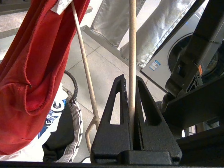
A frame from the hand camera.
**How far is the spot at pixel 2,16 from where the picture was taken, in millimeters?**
737 mm

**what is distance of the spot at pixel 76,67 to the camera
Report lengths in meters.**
1.187 m

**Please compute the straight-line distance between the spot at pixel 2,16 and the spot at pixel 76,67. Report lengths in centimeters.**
55.1 cm

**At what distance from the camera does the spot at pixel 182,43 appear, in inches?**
52.2 in

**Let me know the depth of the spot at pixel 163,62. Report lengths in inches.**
58.2 in

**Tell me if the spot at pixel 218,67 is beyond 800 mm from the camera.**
Yes

